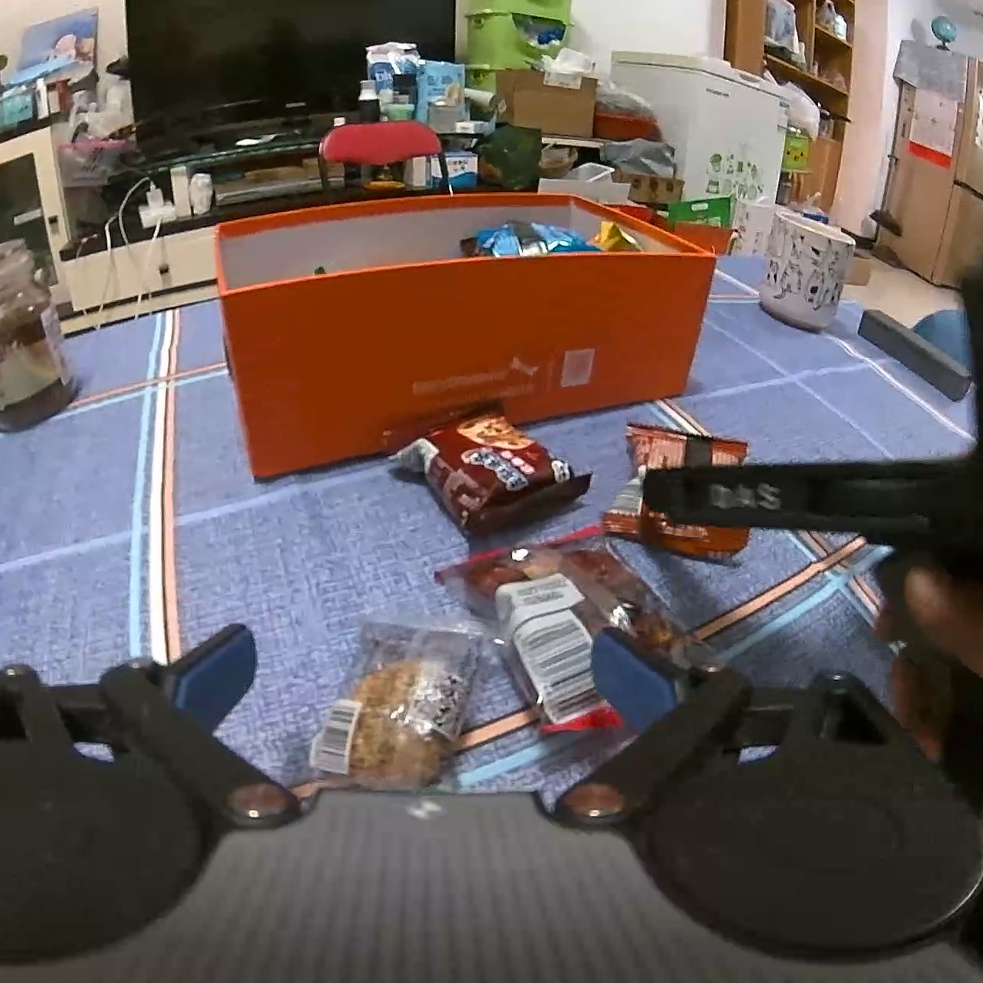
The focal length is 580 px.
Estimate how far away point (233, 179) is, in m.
1.388
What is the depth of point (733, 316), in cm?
49.5
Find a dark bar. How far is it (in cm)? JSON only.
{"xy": [912, 353], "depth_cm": 44.4}
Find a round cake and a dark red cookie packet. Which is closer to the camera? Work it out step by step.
Round cake: pixel (400, 709), depth: about 16.9 cm
Dark red cookie packet: pixel (491, 474), depth: about 25.3 cm
Compare the depths: 16.9 < 25.3
Answer: round cake
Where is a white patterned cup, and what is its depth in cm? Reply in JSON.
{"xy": [803, 271], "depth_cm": 45.1}
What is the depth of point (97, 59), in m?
1.297
